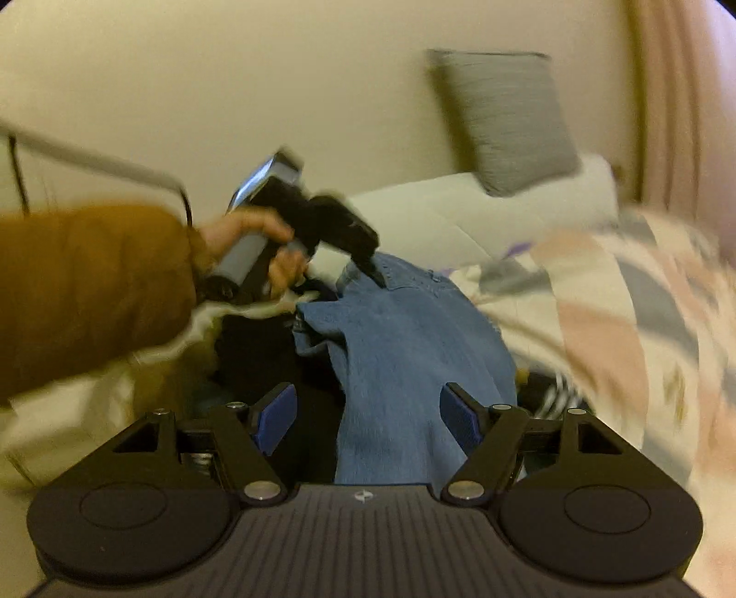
nearer to lens (pixel <470, 239> / pixel <176, 382>): pixel <176, 382>
closest to lens, pixel <112, 401> or pixel <428, 231>: pixel <112, 401>
nearest pick (pixel <216, 151>, pixel <558, 64>): pixel <216, 151>
pixel <462, 244> depth (from camera) (m): 0.716
